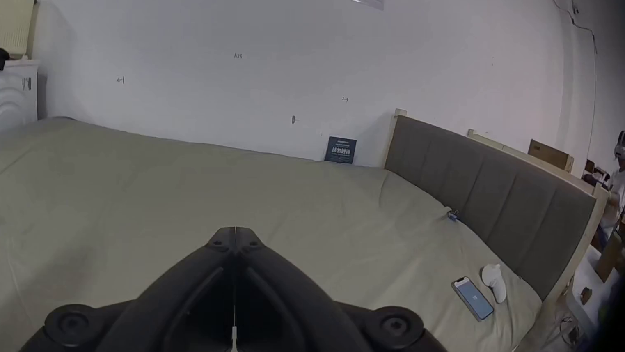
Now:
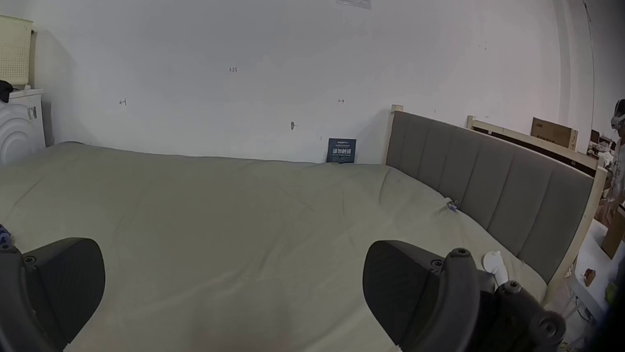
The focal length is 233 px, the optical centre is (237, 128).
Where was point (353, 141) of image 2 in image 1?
[353, 142]
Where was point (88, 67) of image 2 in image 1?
[88, 42]
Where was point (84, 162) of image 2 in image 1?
[75, 138]
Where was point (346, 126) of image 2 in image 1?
[347, 126]
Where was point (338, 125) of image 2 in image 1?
[339, 124]
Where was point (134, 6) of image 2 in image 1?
out of view
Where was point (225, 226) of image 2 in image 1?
[218, 215]
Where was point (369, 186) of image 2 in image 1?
[368, 188]
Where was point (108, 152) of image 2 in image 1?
[100, 130]
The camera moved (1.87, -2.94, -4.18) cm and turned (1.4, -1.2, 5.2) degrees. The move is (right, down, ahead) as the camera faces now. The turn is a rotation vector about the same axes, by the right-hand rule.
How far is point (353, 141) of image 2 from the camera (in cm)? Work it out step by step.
Same point in image 1: (353, 142)
Lens distortion: too large to triangulate
Estimated depth ≈ 124.6 cm
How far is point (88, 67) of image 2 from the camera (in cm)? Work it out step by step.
Same point in image 1: (88, 42)
Lens distortion: too large to triangulate
Estimated depth ≈ 122.0 cm
